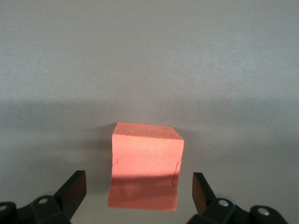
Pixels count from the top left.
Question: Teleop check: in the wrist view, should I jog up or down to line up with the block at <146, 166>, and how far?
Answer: 2.4cm up

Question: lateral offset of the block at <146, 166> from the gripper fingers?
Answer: 0.7cm right

